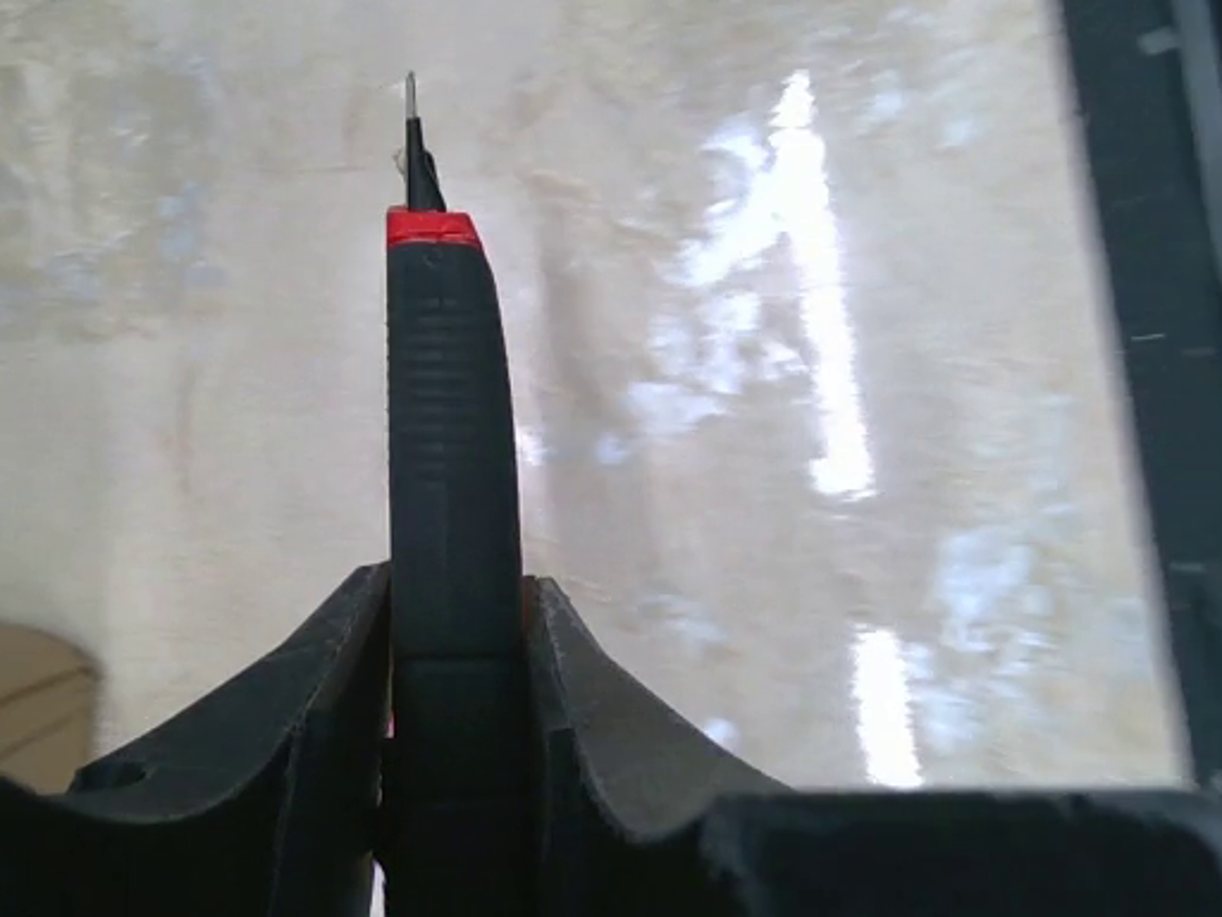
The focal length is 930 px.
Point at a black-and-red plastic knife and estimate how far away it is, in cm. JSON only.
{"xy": [452, 409], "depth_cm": 11.7}
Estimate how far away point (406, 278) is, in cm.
12.4
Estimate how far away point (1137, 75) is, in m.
0.224
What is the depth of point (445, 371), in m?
0.119
